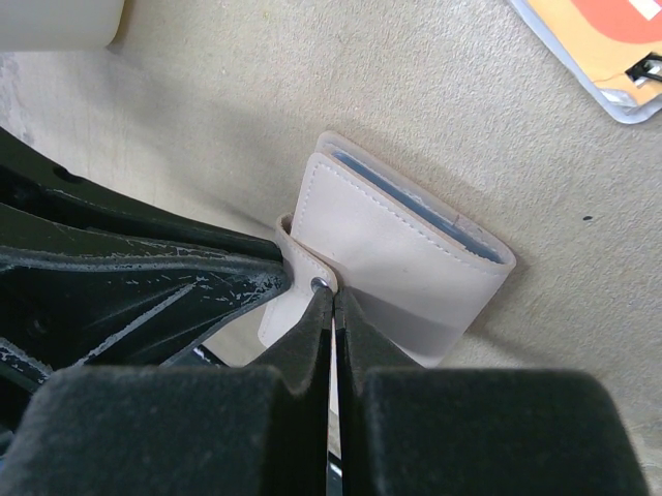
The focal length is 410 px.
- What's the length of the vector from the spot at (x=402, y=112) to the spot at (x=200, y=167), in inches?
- Just about 4.7 in.
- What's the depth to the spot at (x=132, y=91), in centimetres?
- Roughly 22.0 cm.
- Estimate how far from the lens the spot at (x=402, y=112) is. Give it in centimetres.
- 12.9 cm from the camera.
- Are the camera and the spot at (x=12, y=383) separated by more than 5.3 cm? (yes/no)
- yes
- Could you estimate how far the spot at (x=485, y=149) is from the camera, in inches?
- About 4.6 in from the camera.
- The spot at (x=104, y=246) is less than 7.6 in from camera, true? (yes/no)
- yes
